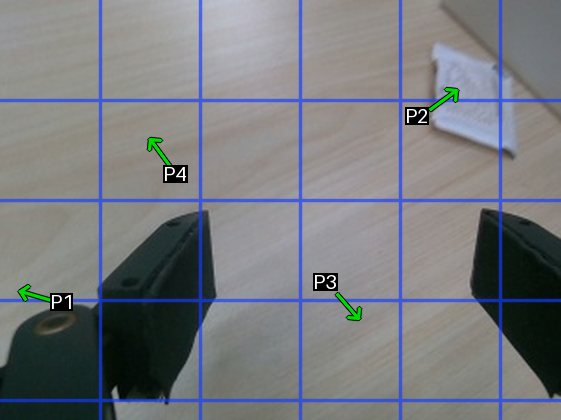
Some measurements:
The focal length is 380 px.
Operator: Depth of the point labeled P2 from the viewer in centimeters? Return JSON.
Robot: {"estimate_cm": 20.5}
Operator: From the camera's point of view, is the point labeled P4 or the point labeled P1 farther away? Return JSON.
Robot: {"estimate": "point labeled P4"}
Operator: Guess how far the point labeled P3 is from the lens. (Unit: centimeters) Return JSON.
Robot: {"estimate_cm": 14.6}
